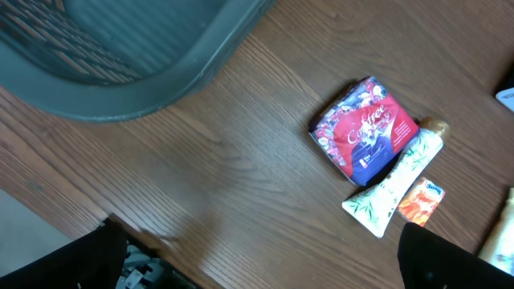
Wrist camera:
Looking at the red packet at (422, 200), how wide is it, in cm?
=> 5.2 cm.
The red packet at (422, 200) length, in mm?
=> 75 mm.
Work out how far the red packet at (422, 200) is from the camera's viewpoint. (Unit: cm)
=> 42.6 cm.
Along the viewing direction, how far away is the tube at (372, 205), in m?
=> 0.404 m.
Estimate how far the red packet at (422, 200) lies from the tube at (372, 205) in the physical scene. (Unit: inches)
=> 3.8 in.
